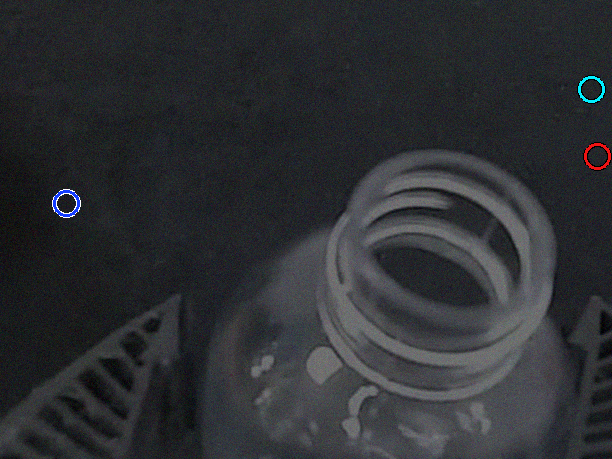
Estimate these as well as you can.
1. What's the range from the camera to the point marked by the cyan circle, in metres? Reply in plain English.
0.243 metres or so.
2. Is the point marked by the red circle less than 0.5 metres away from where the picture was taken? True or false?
True.
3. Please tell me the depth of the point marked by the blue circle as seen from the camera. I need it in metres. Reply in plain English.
Roughly 0.201 metres.
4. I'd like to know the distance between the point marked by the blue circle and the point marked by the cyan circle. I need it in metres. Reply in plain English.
~0.142 metres
